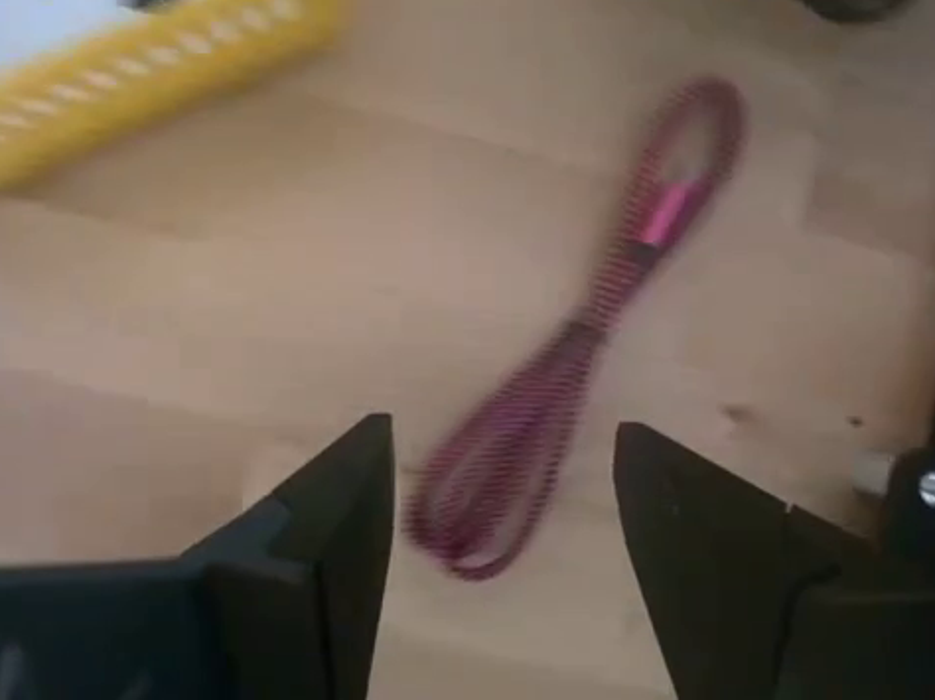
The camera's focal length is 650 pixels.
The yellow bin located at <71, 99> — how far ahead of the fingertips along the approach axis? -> Approx. 6.0 centimetres.
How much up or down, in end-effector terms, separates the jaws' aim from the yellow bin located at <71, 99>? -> Up: 5.7 centimetres.
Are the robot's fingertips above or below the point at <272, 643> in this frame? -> Above.
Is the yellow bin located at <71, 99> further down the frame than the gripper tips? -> No.
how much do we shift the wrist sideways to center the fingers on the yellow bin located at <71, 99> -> Left: 9.9 centimetres.
